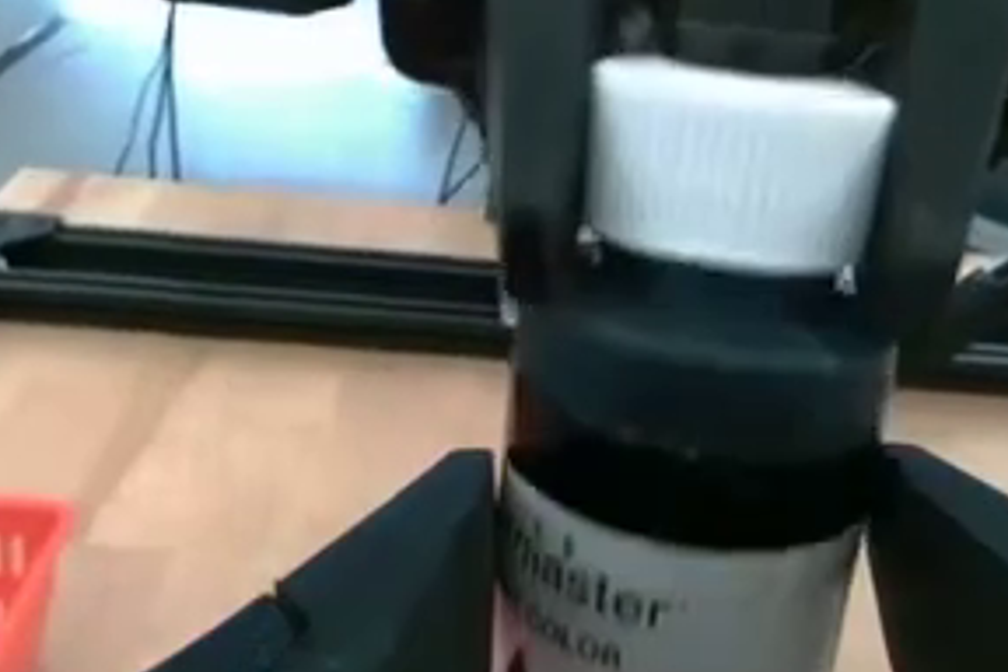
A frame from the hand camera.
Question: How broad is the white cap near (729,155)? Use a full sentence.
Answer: For the white cap near (729,155), the width is 0.6 inches.

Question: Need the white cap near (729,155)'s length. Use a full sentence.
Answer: The longest measurement of the white cap near (729,155) is around 0.9 inches.

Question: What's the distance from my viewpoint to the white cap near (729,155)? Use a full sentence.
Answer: The camera sees the white cap near (729,155) at a depth of 3.5 inches.

